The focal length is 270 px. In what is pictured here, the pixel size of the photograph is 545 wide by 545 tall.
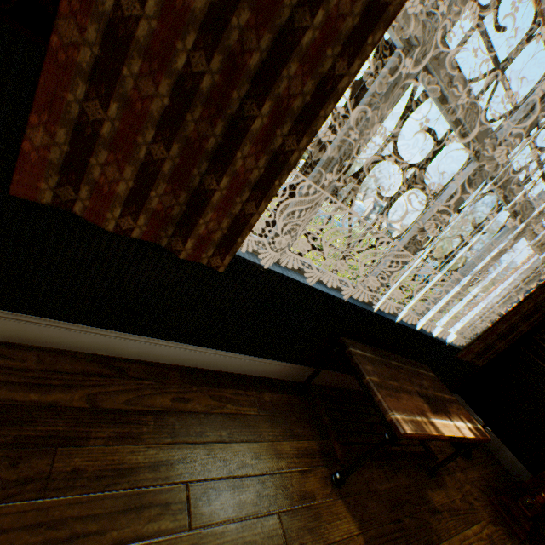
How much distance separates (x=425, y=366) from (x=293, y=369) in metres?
1.25

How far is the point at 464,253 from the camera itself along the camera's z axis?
56750mm

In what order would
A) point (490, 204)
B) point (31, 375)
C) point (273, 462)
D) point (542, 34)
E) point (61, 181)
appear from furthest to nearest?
point (490, 204) → point (542, 34) → point (273, 462) → point (31, 375) → point (61, 181)

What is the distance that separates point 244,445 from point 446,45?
2076mm

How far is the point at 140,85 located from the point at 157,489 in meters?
1.39

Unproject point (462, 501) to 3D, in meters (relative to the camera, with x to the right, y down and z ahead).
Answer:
(1.48, 1.78, 2.12)

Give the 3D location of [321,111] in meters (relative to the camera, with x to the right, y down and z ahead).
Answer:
(0.16, -0.54, 0.92)

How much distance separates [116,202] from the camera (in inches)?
34.8

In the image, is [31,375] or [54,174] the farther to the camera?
[31,375]

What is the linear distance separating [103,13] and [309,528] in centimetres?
200

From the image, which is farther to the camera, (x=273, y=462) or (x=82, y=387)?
(x=273, y=462)

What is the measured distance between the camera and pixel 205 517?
42.2 inches

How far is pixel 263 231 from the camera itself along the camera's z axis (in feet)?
5.55

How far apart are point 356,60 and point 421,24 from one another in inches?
18.2

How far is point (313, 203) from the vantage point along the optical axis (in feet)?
4.46

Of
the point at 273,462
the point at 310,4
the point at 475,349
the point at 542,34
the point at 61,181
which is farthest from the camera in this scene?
the point at 475,349

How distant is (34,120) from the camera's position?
71cm

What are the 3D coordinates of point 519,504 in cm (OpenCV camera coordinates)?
(202, 190, 223)

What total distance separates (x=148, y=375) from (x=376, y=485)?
1.57 metres

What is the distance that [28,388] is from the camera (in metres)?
1.07

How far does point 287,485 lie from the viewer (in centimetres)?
138

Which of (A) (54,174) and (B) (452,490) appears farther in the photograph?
(B) (452,490)

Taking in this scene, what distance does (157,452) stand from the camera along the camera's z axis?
45.4 inches
